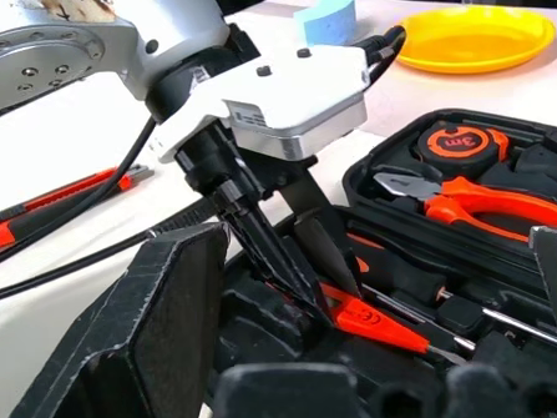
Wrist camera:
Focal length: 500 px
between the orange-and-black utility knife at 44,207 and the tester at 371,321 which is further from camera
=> the orange-and-black utility knife
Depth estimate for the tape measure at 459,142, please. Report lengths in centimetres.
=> 34.1 centimetres
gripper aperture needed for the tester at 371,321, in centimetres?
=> 1.5 centimetres
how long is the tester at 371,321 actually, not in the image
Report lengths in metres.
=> 0.052 metres
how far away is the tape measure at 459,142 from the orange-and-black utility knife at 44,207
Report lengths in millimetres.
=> 312 millimetres
